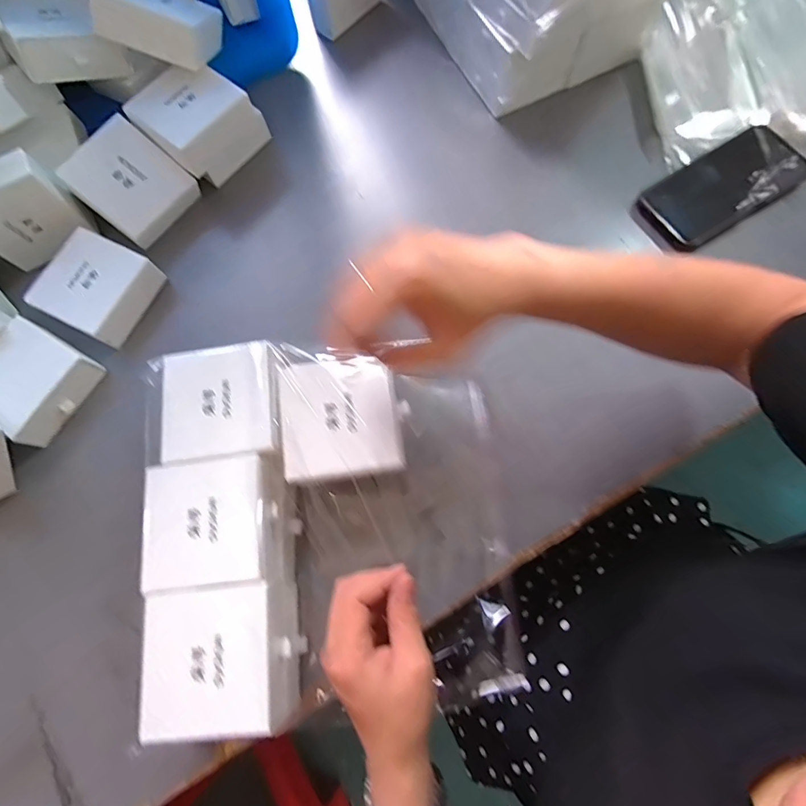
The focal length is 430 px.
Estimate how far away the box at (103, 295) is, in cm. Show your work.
Edge pixels: (51, 261), (147, 310)
Physical size ≈ 11.2 cm
Apparent size = √((147 - 51)² + (310 - 261)²) = 108 px
Distance from the camera = focal length · physical size / apparent size = 430 · 11.2 / 108 = 44.6 cm
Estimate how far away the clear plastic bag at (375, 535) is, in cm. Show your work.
Edge pixels: (399, 376), (442, 709)
Physical size ≈ 27.8 cm
Apparent size = √((442 - 399)² + (709 - 376)²) = 336 px
Distance from the camera = focal length · physical size / apparent size = 430 · 27.8 / 336 = 35.6 cm
